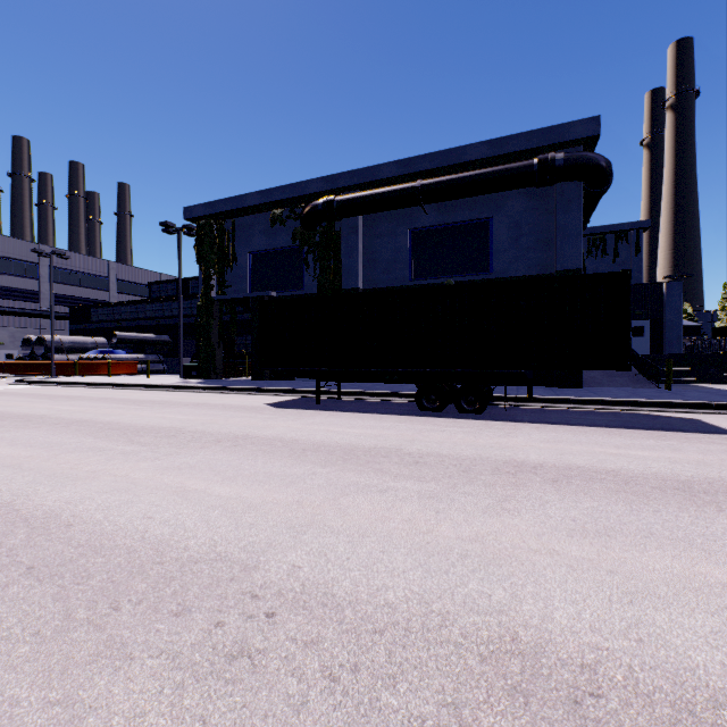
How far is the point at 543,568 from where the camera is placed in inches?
104

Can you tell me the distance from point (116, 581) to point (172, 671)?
3.49 ft

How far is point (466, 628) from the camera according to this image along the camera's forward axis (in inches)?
81.0

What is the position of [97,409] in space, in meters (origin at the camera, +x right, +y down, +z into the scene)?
(-8.20, 1.42, 11.19)

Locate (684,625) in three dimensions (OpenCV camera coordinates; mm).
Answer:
(1833, 1495, 2076)

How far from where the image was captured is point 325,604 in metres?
2.26

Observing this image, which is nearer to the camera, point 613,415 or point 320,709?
point 320,709

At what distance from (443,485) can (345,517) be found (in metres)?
1.43

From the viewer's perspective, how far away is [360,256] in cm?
1897

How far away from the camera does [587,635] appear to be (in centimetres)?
200

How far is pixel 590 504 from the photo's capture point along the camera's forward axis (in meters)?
3.78

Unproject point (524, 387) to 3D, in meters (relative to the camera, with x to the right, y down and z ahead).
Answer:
(6.80, 1.03, 15.38)

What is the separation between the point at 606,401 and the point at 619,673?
434 inches

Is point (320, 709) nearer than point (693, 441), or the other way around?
point (320, 709)

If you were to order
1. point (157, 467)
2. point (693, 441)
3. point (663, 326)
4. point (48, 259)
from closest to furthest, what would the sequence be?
point (157, 467)
point (693, 441)
point (663, 326)
point (48, 259)

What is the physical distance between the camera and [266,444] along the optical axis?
6.50 metres

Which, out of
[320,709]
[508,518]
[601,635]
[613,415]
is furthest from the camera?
[613,415]

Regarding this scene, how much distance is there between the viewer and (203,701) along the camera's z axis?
1.63 m

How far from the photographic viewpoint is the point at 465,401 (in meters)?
10.2

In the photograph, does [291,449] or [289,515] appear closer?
[289,515]

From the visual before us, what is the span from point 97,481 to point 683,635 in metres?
5.74

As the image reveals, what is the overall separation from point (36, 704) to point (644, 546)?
395cm

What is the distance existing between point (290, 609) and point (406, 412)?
8174 mm
